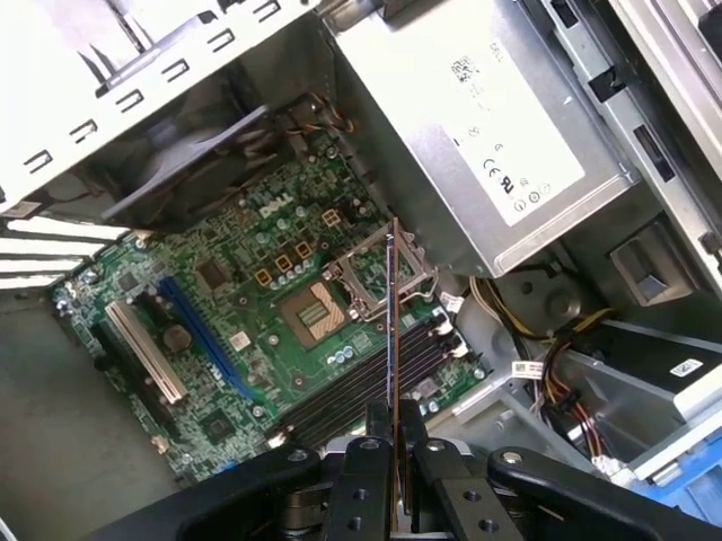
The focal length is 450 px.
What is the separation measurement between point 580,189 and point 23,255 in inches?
12.10

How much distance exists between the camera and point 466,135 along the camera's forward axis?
0.198 m

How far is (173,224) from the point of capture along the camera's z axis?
261 millimetres

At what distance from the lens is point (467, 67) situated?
0.645 ft

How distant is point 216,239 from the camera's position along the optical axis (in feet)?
1.103

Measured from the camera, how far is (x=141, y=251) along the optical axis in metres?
0.335

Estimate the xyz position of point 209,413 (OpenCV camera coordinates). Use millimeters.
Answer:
(-117, 106, 341)

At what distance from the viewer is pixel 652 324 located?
0.276m

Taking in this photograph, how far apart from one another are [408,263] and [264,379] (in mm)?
141

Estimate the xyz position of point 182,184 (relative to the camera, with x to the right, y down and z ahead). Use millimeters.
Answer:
(-89, -45, 220)

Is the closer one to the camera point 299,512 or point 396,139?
point 299,512

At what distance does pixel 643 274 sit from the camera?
8.03 inches

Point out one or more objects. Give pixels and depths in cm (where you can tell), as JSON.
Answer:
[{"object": "ram", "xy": [392, 327]}, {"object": "square socket", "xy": [322, 317], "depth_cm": 34.0}]

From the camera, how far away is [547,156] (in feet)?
0.653

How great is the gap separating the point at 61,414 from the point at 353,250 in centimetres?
22.0

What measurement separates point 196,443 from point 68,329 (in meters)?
0.130

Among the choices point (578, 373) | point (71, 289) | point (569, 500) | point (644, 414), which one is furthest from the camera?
point (71, 289)

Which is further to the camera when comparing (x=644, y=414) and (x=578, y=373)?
(x=578, y=373)
